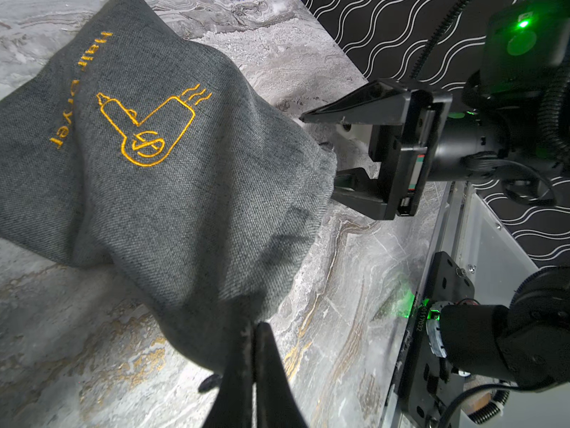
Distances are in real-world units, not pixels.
- distance from point 500,268 to point 32,162: 23.9 inches
- distance from point 511,216 to point 530,220: 1.0 inches
- distance from point 103,291 to point 355,98: 9.2 inches
- nearest pick (point 530,220, point 103,291): Point 103,291
- farther one between point 32,162 and point 511,216: Point 511,216
- measured depth of point 500,268: 17.3 inches
